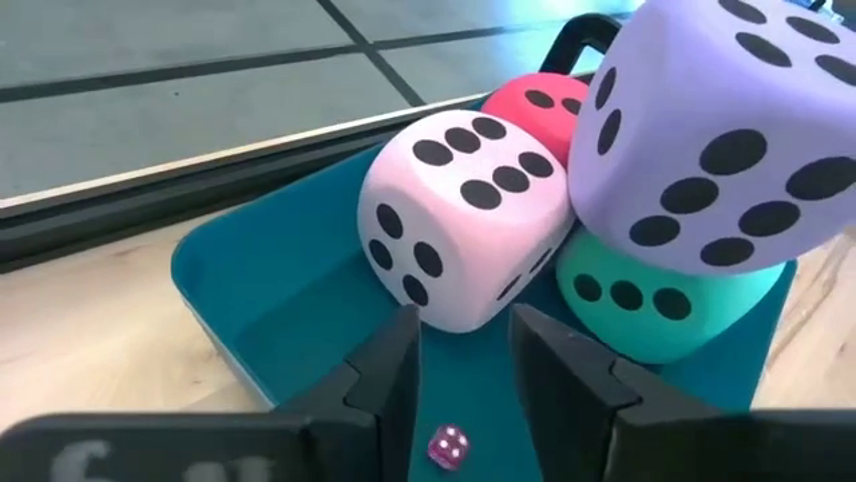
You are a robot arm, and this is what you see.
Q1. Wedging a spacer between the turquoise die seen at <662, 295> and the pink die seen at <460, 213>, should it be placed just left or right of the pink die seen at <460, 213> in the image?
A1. right

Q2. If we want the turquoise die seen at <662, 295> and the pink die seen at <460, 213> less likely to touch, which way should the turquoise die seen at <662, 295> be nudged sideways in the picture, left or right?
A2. right

